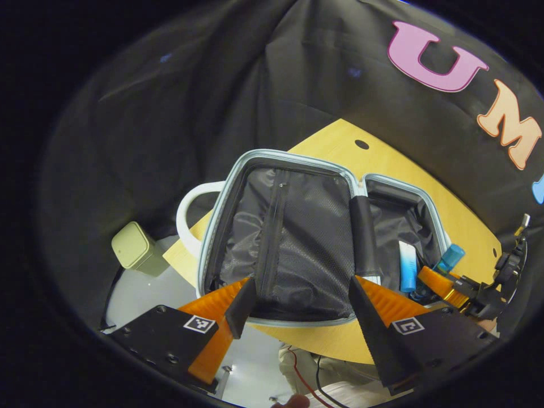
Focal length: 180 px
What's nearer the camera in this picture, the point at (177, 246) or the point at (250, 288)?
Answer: point at (250, 288)
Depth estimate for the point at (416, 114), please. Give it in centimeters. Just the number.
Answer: 40.3
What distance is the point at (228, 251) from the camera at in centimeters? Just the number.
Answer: 24.1
